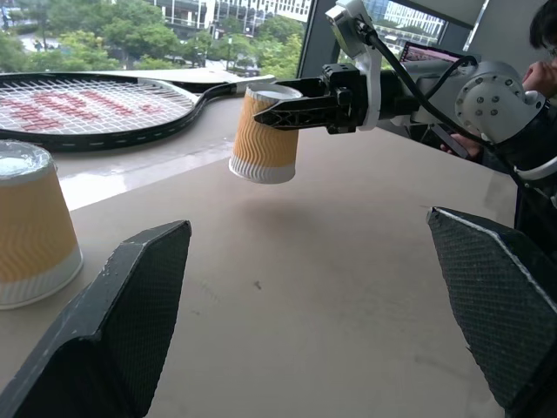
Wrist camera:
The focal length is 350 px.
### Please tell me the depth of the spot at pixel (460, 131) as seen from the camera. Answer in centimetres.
About 32.7 cm.

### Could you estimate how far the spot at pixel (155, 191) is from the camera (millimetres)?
349 mm, roughly.

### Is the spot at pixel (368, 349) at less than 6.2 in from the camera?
no

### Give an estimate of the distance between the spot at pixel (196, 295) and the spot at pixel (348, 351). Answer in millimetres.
Around 110 mm.

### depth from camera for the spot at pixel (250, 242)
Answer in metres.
Depth: 0.306 m.

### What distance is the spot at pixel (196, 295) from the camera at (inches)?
Maybe 9.4 in.

